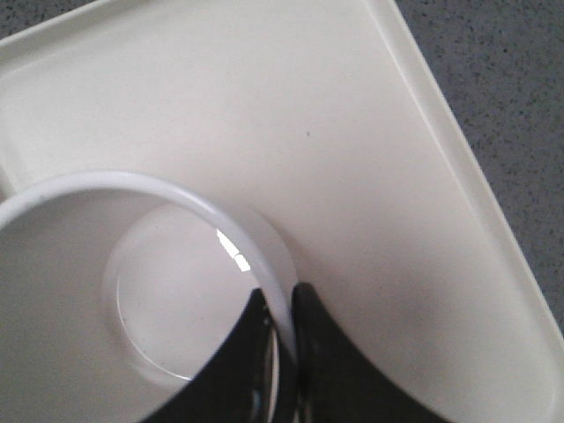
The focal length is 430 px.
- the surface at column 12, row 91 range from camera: 8.1 inches
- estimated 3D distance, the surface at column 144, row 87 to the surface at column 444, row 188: 6.4 inches
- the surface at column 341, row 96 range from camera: 9.0 inches
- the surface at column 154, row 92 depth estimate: 8.5 inches
